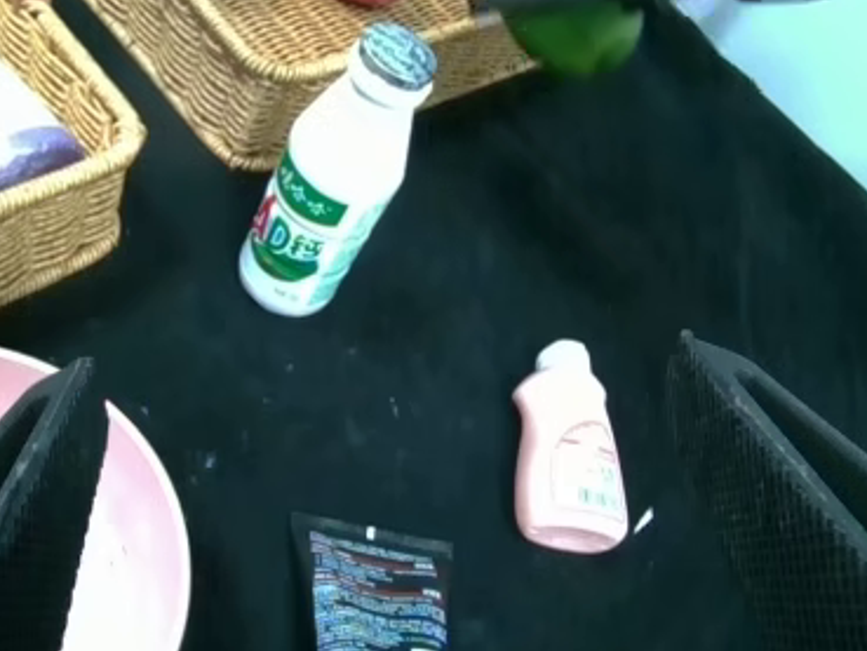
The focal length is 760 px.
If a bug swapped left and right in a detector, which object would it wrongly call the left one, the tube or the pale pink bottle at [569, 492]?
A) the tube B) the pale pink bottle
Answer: B
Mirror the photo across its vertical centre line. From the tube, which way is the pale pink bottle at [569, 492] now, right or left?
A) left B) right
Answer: A
